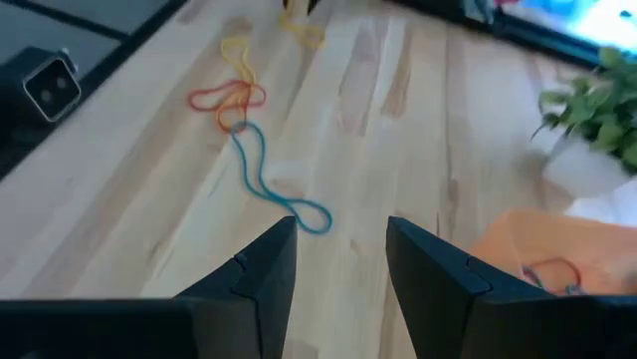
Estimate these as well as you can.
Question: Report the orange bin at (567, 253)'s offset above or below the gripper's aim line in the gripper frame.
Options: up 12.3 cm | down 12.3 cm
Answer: down 12.3 cm

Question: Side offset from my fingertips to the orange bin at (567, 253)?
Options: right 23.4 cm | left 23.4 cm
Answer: right 23.4 cm

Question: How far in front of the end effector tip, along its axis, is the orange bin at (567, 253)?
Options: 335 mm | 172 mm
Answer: 172 mm

